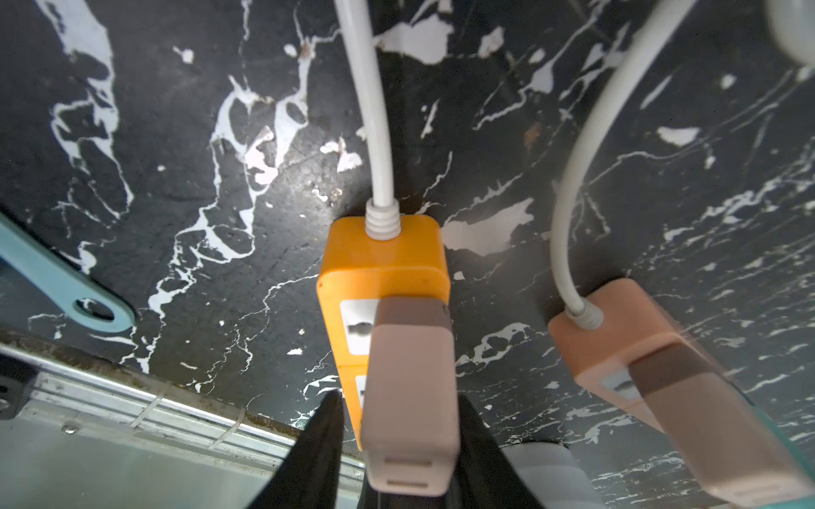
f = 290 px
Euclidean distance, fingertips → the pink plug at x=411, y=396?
0.9in
